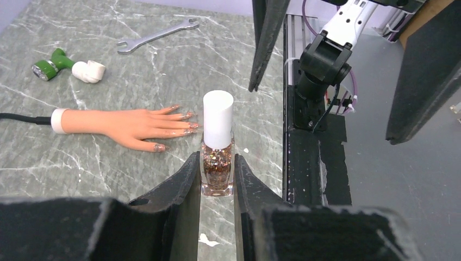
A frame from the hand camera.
Prompt: Do you know how wide the glitter bottle is, in metres?
Response: 0.019 meters

Prompt: Find the true width of the white cap seen at (x=218, y=99). Report lengths in metres.
Response: 0.014 meters

Prompt: Which has the larger depth value, the glitter bottle or the silver spanner?
(A) the glitter bottle
(B) the silver spanner
Response: B

Prompt: Give me a length estimate for the white cap seen at (x=218, y=99).
(A) 0.032 meters
(B) 0.067 meters
(C) 0.287 meters
(D) 0.138 meters
Response: A

